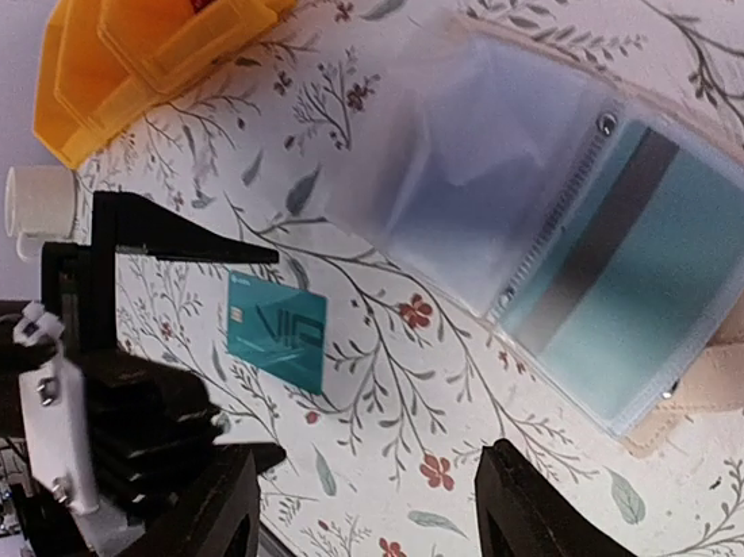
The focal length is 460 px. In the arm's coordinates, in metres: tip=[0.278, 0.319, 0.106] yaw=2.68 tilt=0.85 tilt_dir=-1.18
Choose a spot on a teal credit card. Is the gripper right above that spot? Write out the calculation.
Teal credit card: pixel (275, 327)
Spot straight below the gripper: (521, 378)
Error right in the picture ≈ -0.140 m
Error up in the picture ≈ 0.012 m
Picture right, in the arm's axes = (cos(yaw), sin(yaw)) = (cos(2.68), sin(2.68)) = (-0.895, 0.445)
Picture up, in the arm's axes = (-sin(yaw), cos(yaw)) = (-0.445, -0.895)
Move = error right × picture right + error up × picture up = -0.140 × (-0.895, 0.445) + 0.012 × (-0.445, -0.895) = (0.120, -0.073) m
Goal = tip + move = (0.278, 0.319) + (0.120, -0.073) = (0.398, 0.246) m
Length of the move = √(0.120² + (-0.073)²) = 0.140 m
Lined up (within 0.02 m)? 0.140 ≥ 0.02, so no
